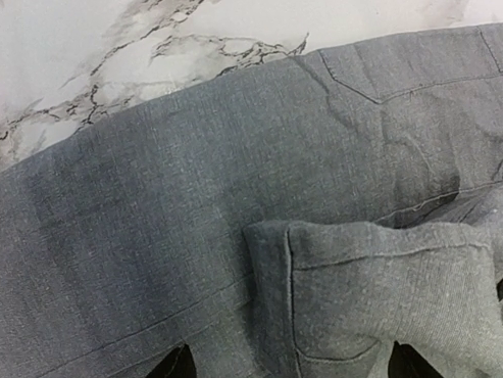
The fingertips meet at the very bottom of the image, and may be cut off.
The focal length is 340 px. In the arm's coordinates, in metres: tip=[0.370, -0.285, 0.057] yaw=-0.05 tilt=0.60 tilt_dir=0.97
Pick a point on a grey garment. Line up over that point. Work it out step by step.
Grey garment: at (102, 251)
Going straight down, the gripper lands at: (270, 339)
Gap right in the image ~ -0.061 m
Gap up in the image ~ 0.031 m
Image right, in the arm's axes = (cos(yaw), sin(yaw)) = (cos(-0.05), sin(-0.05)) = (0.999, -0.050)
Image up, in the arm's axes = (-sin(yaw), cos(yaw)) = (0.050, 0.999)
Move = gap right * image right + gap up * image up = -0.061 * (0.999, -0.050) + 0.031 * (0.050, 0.999) = (-0.059, 0.034) m
Goal = tip + move = (0.370, -0.285) + (-0.059, 0.034) = (0.311, -0.251) m
Distance to move = sqrt((-0.059)**2 + 0.034**2) = 0.068 m
Lined up before moving (within 0.02 m)? 0.068 >= 0.02, so no
